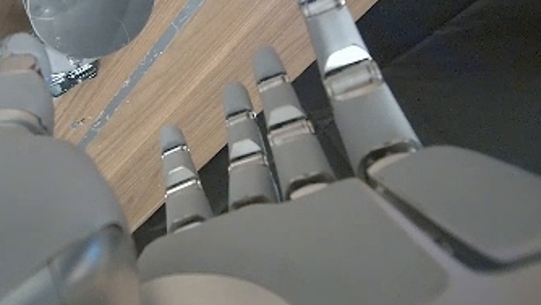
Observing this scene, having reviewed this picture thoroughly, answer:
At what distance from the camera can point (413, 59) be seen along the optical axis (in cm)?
61.4

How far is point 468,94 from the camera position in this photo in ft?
1.968

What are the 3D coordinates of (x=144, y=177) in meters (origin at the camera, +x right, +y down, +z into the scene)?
(-0.204, 0.038, 0.556)

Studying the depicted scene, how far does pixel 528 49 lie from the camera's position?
1.941ft

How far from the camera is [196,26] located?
40.9 centimetres

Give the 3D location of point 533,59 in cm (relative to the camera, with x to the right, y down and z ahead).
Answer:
(33.8, -12.0, 58.9)

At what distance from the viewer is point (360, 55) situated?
111 millimetres

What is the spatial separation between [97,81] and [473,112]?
0.519 m

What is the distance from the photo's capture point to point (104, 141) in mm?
454

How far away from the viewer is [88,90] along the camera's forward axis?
38.3 centimetres

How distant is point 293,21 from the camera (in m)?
0.487

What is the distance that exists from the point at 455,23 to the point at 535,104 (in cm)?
13.8

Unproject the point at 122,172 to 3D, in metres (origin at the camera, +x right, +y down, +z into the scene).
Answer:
(-0.228, 0.029, 0.517)

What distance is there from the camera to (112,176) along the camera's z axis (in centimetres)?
51.1
